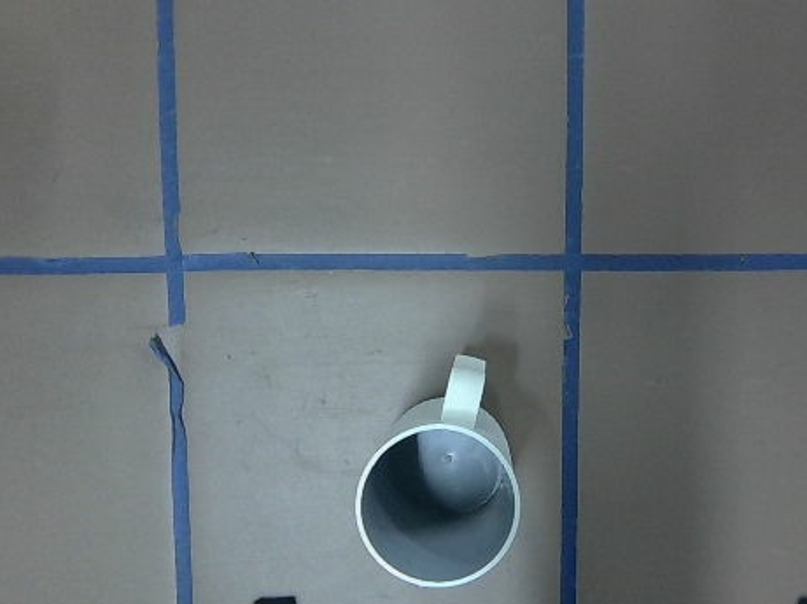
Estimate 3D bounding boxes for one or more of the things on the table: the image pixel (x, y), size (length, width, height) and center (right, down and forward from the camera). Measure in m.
white mug: [438, 503], [0.109, 0.083, 0.097], [0.018, 0.091, 0.452] m

